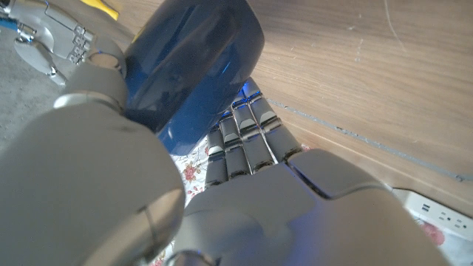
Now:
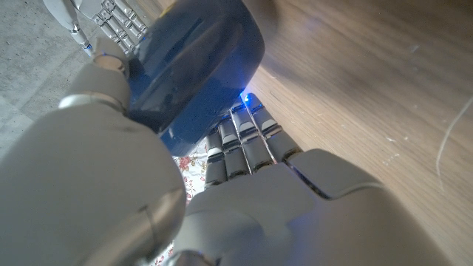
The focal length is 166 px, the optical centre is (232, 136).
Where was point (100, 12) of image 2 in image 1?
[73, 50]
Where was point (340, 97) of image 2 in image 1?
[300, 13]
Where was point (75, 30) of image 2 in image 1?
[53, 73]
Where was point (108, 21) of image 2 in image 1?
[82, 56]
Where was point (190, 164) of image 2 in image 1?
[195, 172]
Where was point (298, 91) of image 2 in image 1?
[268, 35]
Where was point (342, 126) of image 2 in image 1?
[313, 46]
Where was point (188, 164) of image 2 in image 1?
[194, 173]
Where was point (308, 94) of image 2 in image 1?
[276, 32]
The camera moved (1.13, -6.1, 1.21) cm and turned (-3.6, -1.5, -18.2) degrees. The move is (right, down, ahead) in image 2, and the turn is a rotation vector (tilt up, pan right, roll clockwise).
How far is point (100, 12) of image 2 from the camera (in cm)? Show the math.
Match in image 1: (73, 50)
Lens distortion: small, but non-square pixels can throw off triangulation
Depth ≈ 35.9 cm
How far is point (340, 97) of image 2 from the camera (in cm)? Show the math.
Match in image 1: (300, 13)
Lens distortion: small, but non-square pixels can throw off triangulation
Depth ≈ 13.7 cm
